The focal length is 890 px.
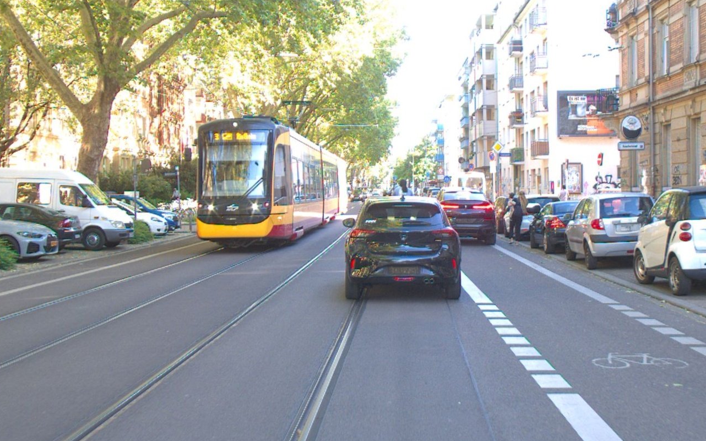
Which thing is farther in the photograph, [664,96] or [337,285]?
[664,96]

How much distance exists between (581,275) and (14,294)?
400 inches

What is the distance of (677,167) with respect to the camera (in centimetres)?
3146

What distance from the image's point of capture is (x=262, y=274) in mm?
17138

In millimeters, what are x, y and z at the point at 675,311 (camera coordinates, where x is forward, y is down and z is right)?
(11462, 1146, 4240)

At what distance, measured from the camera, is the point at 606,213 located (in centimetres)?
1767

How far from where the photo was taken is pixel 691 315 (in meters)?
11.1

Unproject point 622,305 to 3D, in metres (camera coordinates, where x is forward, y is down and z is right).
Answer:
(12.07, 1.12, 3.70)

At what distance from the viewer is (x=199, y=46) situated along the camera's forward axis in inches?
1674

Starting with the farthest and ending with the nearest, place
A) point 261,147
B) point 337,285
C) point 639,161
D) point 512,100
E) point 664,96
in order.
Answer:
point 512,100 → point 639,161 → point 664,96 → point 261,147 → point 337,285

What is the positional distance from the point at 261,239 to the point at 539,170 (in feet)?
133

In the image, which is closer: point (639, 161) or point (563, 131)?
point (639, 161)

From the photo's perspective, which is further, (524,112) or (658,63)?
(524,112)

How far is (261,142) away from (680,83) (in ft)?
51.8

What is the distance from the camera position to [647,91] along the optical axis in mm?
34351

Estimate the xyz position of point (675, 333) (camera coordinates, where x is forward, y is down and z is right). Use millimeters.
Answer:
(9663, 1197, 3570)

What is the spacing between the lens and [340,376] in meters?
7.59

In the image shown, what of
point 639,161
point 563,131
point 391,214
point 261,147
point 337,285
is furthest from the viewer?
point 563,131

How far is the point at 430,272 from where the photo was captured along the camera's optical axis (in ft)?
40.1

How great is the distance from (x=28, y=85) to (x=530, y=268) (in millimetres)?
43936

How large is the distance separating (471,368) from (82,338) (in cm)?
449

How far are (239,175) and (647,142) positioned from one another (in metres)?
17.3

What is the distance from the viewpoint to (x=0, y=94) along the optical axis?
4614cm
